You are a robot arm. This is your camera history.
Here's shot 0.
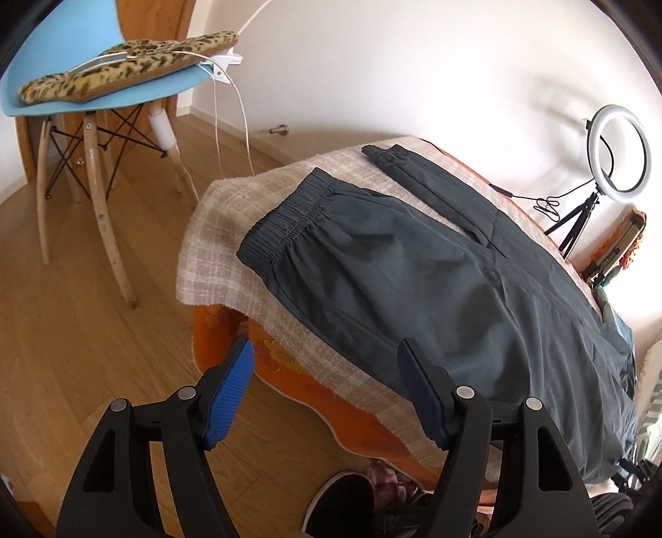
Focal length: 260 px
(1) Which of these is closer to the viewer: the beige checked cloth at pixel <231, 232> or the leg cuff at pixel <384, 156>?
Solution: The beige checked cloth
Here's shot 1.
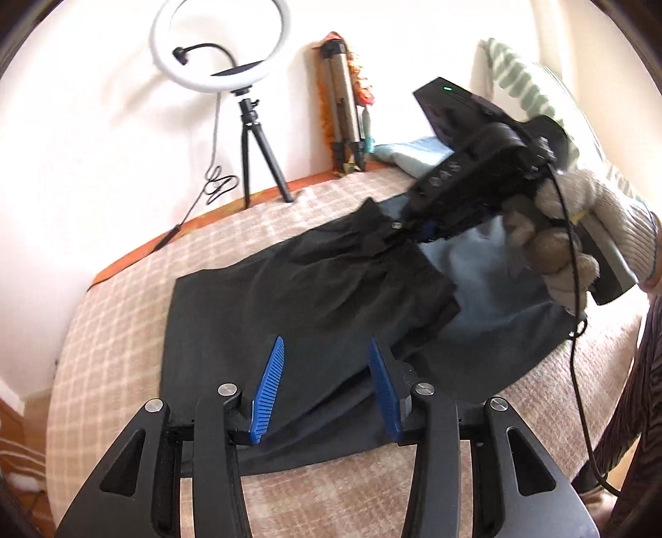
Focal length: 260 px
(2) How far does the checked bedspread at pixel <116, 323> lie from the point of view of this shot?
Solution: 10.7 inches
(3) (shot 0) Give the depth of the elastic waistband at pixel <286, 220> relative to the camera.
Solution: 6.8 inches
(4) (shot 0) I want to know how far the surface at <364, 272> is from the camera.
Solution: 6.4 inches
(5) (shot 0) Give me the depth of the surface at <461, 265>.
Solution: 8.1 inches
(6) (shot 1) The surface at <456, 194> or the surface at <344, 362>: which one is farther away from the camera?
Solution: The surface at <344, 362>
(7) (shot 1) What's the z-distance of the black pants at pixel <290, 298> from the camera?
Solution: 8.7 inches
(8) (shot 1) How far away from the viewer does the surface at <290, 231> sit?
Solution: 14.1 inches
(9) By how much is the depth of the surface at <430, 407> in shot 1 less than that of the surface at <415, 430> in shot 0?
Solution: 5.0 inches
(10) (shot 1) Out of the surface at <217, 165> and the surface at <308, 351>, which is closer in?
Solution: The surface at <308, 351>
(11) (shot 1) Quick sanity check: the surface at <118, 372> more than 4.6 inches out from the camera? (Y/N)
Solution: Y
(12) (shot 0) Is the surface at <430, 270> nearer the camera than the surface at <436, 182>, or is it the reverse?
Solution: The surface at <430, 270>
